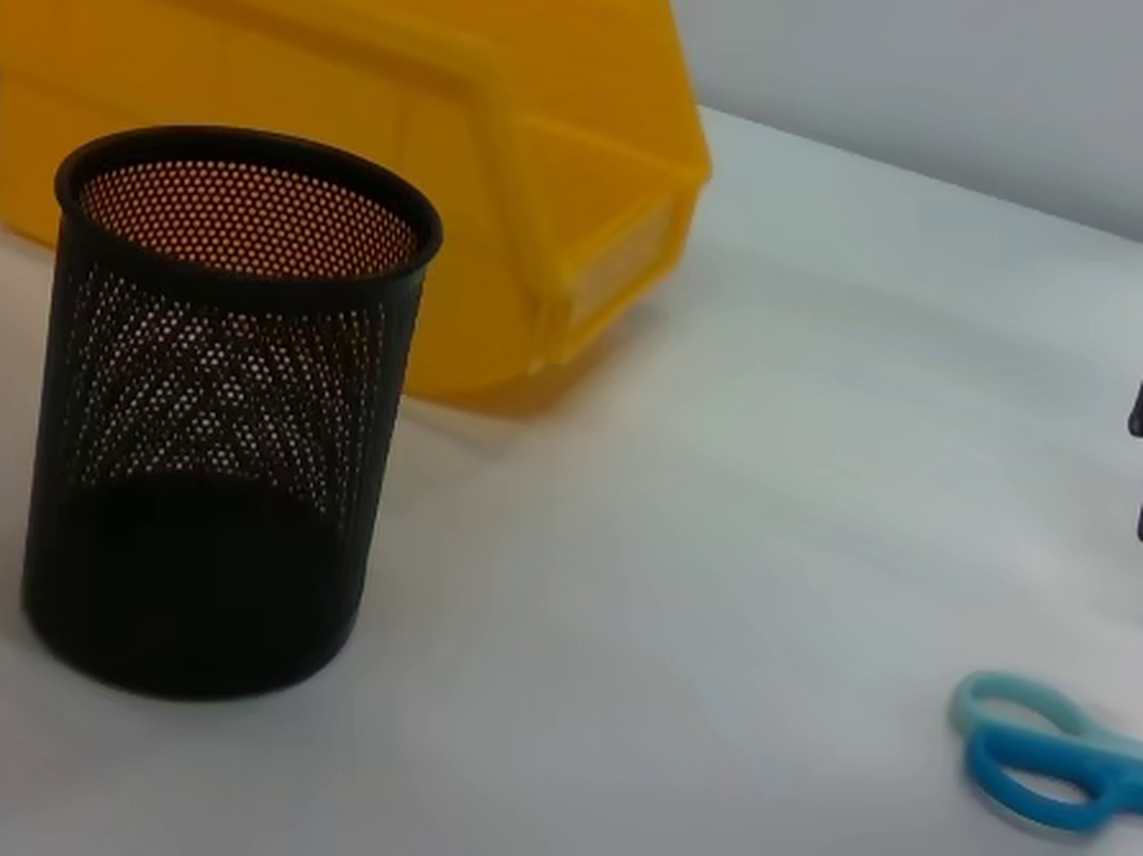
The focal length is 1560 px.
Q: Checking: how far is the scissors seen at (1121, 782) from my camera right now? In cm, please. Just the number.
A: 36.4
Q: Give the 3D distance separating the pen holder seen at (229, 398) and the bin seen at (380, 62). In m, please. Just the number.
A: 0.146
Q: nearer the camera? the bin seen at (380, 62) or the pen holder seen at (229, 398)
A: pen holder
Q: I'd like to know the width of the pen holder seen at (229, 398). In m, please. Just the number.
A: 0.074
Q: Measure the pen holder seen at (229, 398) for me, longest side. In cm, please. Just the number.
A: 12.9
